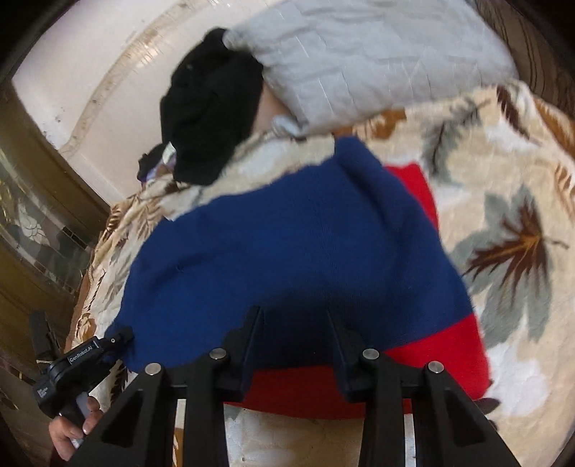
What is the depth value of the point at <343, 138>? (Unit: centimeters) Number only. 22.3
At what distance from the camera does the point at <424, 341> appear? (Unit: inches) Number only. 3.9
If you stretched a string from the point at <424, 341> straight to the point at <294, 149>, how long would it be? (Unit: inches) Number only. 12.5
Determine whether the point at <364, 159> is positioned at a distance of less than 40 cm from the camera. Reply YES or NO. YES.
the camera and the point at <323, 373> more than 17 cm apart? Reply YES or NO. NO.
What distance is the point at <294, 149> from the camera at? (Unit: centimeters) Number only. 32.3
